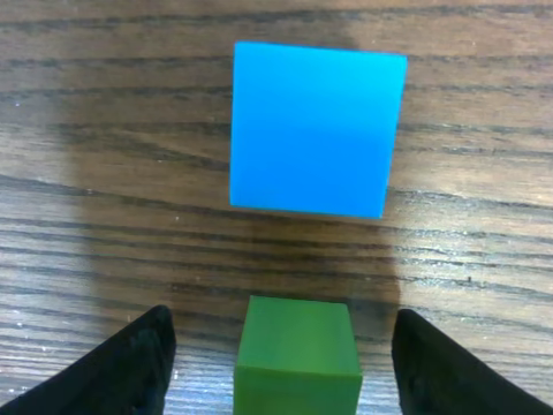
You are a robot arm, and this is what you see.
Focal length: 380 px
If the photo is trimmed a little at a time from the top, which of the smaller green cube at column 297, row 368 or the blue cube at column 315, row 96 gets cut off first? the blue cube
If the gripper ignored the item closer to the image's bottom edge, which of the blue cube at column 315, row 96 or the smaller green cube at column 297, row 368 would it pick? the blue cube
